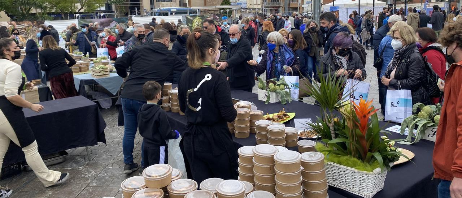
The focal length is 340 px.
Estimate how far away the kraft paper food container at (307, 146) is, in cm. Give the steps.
Edge pixels: (297, 144), (316, 144)
Real size ≈ 13.0 cm
Size in the image = 316 - 297 = 19 px
Distance from the camera = focal length × real size / size in the image = 340 × 13.0 / 19 = 232.6 cm
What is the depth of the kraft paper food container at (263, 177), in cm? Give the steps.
Edge pixels: (253, 177), (274, 179)
Real size ≈ 11.8 cm
Size in the image = √((274 - 253)² + (179 - 177)²) = 21 px
Distance from the camera = focal length × real size / size in the image = 340 × 11.8 / 21 = 191.0 cm
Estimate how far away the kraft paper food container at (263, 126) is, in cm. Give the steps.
Edge pixels: (254, 122), (272, 122)
Real size ≈ 14.6 cm
Size in the image = 272 - 254 = 18 px
Distance from the camera = focal length × real size / size in the image = 340 × 14.6 / 18 = 275.8 cm
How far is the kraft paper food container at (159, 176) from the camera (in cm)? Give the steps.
Edge pixels: (142, 176), (171, 176)
Real size ≈ 15.5 cm
Size in the image = 171 - 142 = 29 px
Distance from the camera = focal length × real size / size in the image = 340 × 15.5 / 29 = 181.7 cm
